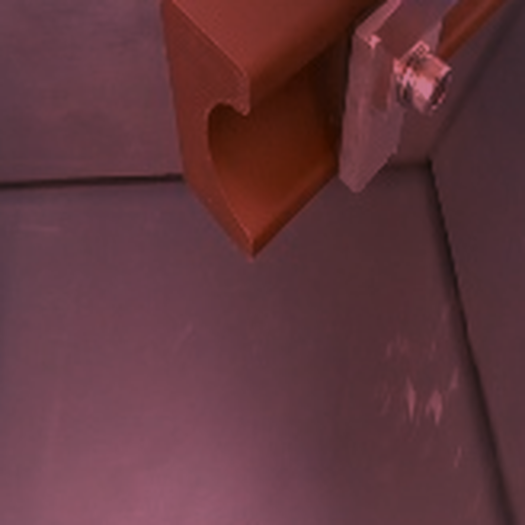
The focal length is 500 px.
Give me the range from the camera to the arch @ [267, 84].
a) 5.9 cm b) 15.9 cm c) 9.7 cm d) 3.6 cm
c
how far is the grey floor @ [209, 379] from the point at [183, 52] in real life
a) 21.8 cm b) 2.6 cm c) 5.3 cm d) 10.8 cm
a
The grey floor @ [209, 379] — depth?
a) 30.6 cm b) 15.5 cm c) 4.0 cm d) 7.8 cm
a
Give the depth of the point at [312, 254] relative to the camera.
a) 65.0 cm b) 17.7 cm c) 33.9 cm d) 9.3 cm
c
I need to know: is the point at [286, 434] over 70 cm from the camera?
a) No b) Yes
a
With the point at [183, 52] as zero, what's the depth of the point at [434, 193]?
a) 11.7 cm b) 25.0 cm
b
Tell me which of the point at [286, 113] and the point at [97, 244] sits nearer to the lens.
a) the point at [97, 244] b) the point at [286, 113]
b
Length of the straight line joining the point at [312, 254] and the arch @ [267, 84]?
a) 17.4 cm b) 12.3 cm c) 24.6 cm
c
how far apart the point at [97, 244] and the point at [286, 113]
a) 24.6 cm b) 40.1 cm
a
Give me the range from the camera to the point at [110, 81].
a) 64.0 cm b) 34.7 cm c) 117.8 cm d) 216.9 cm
b
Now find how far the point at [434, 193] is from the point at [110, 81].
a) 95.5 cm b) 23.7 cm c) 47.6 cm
b
